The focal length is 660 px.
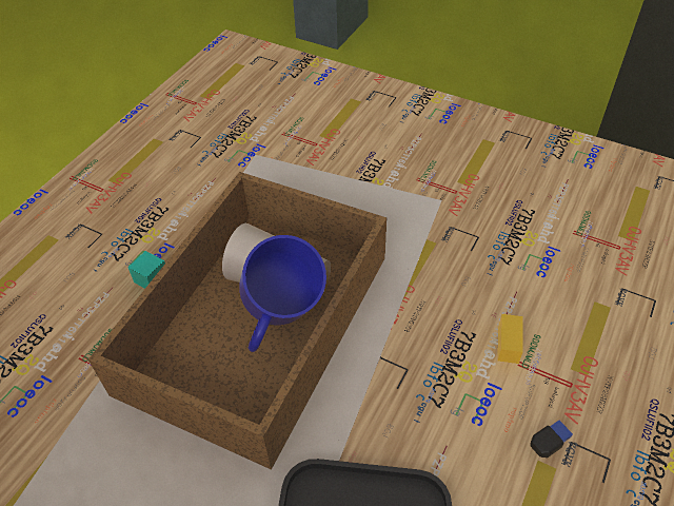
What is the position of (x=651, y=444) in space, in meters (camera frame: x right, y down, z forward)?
(0.318, 0.193, 0.671)

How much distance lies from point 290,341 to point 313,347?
3.77 inches

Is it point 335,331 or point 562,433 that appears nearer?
point 562,433

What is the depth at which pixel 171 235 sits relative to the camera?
34.34 inches

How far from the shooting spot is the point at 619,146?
96.6cm

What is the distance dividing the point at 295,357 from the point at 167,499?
0.640ft

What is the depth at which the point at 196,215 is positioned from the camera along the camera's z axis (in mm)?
895

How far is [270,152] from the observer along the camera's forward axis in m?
0.975

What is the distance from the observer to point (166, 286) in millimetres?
743

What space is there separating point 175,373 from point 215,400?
5.8 centimetres

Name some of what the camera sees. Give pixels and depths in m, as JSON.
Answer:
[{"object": "mug", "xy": [280, 283], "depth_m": 0.732}, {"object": "block", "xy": [145, 269], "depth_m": 0.796}, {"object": "plug", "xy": [550, 439], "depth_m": 0.661}]

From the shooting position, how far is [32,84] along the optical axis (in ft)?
8.229

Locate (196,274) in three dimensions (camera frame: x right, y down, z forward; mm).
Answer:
(-169, 26, 798)

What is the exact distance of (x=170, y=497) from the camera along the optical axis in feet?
2.123

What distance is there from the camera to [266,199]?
2.757 ft

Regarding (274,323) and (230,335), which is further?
(230,335)

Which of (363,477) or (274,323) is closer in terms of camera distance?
(363,477)

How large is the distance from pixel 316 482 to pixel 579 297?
0.381 m
